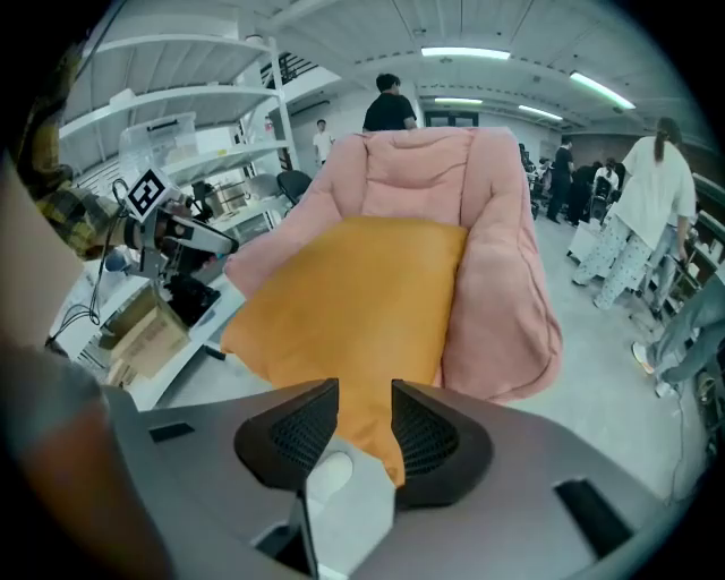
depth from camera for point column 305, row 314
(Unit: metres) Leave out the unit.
0.231
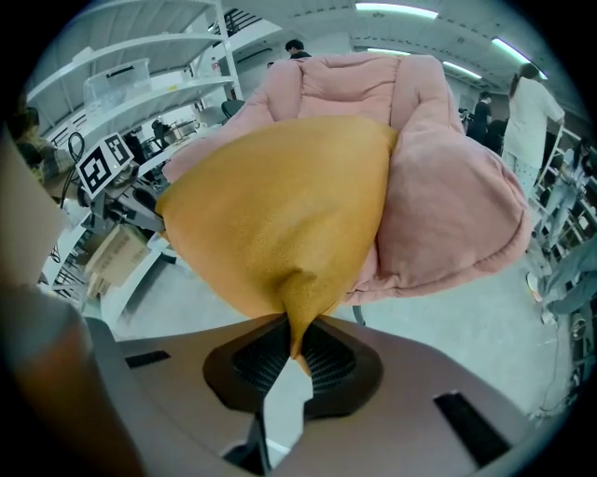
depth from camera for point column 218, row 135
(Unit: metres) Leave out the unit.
0.309
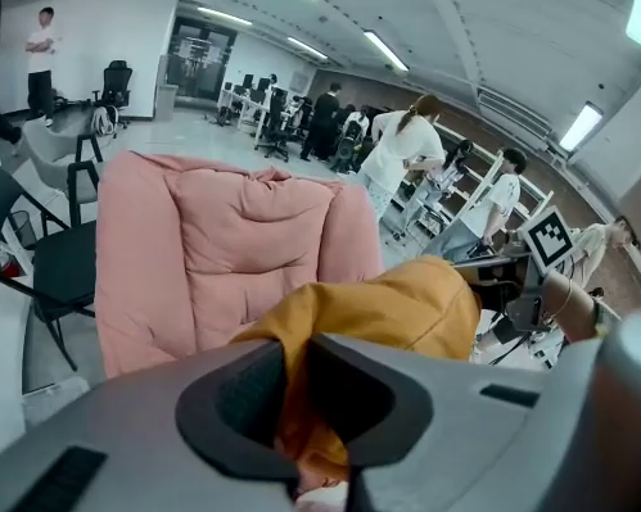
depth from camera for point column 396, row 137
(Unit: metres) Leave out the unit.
1.403
